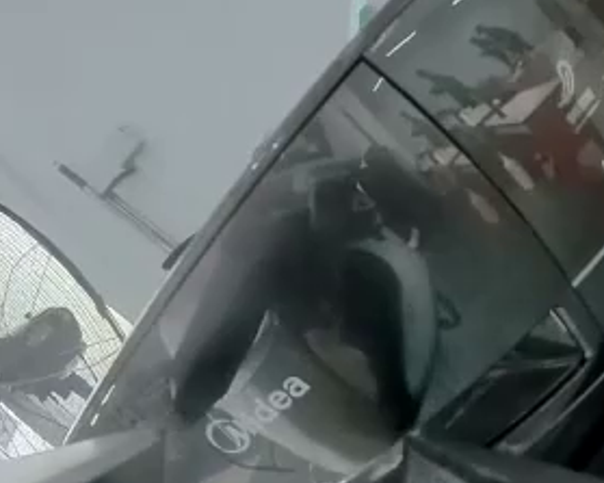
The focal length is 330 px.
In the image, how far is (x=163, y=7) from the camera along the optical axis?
2.384 ft

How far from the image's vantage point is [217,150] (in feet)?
2.581

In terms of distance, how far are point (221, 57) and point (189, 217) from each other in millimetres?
407

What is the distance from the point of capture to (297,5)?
2.473ft

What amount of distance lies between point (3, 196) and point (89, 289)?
0.397m

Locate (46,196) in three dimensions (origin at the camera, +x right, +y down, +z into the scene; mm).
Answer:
(-690, -140, 759)

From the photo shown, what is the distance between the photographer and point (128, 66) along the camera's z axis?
0.741m

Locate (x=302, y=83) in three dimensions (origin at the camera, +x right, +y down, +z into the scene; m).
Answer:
(0.001, -0.390, 0.781)

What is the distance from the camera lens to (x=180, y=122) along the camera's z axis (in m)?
0.771

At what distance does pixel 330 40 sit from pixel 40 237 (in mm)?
933

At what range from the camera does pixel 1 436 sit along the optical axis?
1.122 metres

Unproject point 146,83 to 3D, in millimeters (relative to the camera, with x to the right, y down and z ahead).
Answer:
(-386, -405, 751)

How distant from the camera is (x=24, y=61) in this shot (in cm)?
70.8

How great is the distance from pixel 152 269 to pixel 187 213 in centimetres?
17.5

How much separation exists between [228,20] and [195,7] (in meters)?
0.095

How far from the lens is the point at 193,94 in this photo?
30.09 inches

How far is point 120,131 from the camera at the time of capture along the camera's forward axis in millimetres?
760

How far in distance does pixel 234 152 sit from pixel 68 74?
51.6 centimetres
